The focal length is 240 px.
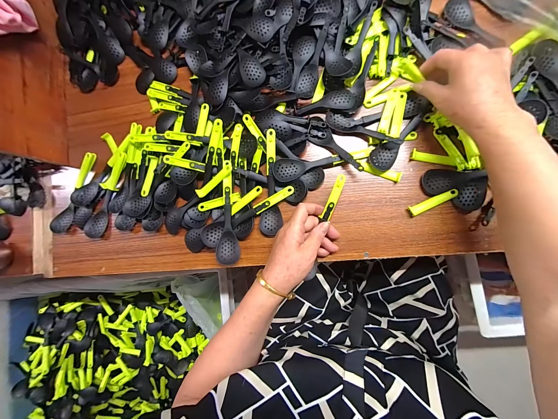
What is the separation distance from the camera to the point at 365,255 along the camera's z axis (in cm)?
38.9

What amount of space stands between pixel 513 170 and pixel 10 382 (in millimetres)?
1395

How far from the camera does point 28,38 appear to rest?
463 mm

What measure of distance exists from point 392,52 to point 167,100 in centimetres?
41.4

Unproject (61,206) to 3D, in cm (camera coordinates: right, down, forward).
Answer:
(-46.3, -0.7, 50.7)

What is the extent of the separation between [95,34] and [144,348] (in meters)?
0.836

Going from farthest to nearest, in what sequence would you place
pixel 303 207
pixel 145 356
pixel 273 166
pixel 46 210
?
1. pixel 145 356
2. pixel 46 210
3. pixel 273 166
4. pixel 303 207

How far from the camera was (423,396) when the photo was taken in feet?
0.729

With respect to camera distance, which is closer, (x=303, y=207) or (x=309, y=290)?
(x=303, y=207)

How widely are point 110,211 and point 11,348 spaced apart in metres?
0.794

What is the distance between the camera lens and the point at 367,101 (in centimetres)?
40.8

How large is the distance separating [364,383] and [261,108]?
1.409 ft

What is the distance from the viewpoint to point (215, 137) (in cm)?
40.6

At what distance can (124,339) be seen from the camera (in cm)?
77.6

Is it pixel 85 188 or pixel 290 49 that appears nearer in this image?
pixel 290 49

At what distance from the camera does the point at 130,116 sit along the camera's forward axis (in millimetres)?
482

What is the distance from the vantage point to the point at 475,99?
286 millimetres

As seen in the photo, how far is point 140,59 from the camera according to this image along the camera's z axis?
483mm

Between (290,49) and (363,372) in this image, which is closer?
(363,372)

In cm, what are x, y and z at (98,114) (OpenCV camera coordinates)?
(-36.5, -19.3, 48.2)

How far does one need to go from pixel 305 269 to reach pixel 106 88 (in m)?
0.550

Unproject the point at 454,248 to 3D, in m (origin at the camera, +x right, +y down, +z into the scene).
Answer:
(0.272, 0.061, 0.369)

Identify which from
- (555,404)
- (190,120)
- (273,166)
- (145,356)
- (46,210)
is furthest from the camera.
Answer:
(145,356)
